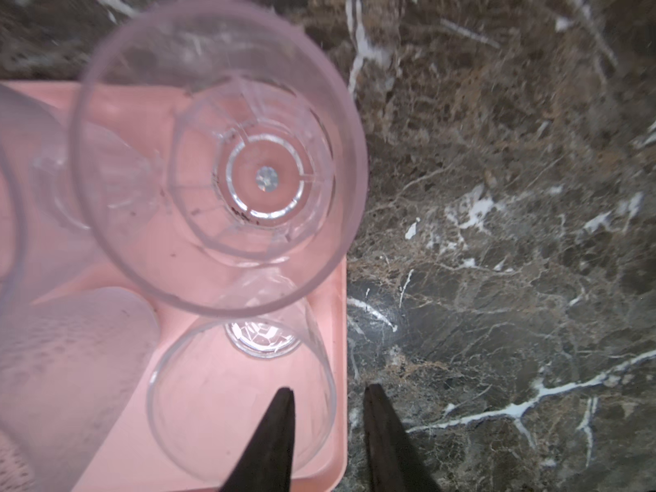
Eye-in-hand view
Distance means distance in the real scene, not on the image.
(1) What's the straight distance from pixel (243, 215) over to pixel (82, 302)? Tell me briefly.
Solution: Close to 8.9 centimetres.
(2) Which is further off, pixel (597, 218) or pixel (192, 27)? Tell me briefly.
Solution: I'd go with pixel (597, 218).
(3) what depth is pixel (243, 215) at
Tell me briefly.
Solution: It's roughly 16.5 centimetres from the lens.
